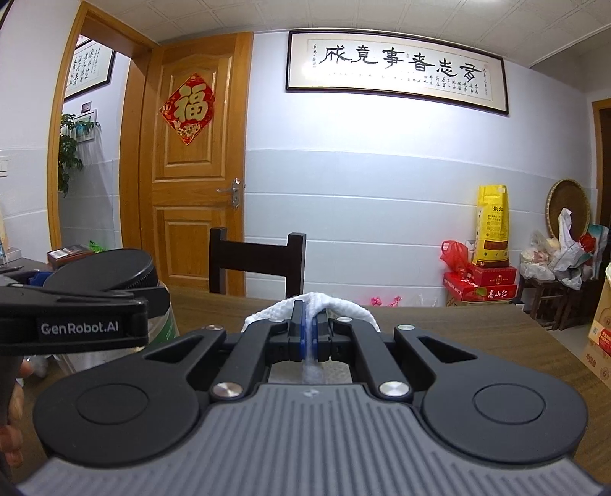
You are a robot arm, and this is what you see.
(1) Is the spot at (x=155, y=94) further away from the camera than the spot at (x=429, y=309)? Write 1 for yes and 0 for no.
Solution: 1
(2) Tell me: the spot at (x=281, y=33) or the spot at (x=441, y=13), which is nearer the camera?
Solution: Should be the spot at (x=441, y=13).
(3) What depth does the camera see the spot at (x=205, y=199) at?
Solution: Roughly 1.79 m.
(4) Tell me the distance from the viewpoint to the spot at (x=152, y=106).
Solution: Approximately 1.67 m.
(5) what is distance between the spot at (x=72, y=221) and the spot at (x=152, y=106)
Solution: approx 1.52 m
